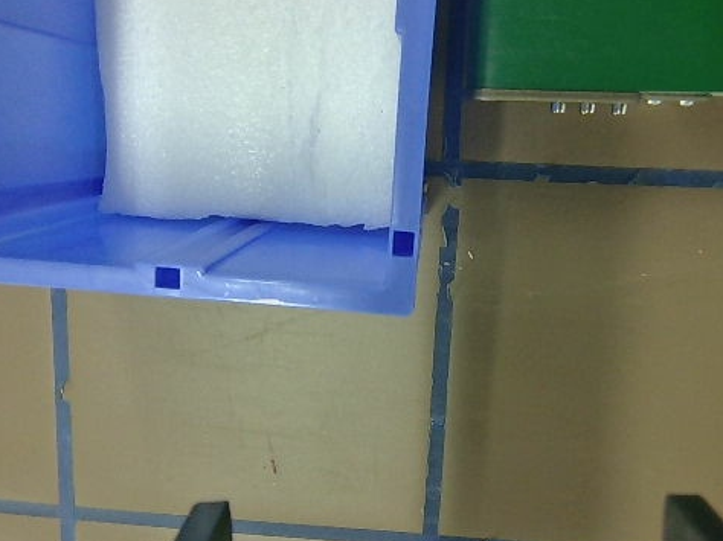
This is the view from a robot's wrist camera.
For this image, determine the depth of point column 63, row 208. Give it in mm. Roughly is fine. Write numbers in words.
Three hundred seventy-nine millimetres
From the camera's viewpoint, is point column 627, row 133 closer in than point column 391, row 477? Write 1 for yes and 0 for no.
1
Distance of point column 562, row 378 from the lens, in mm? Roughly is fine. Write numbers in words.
Four hundred seventeen millimetres
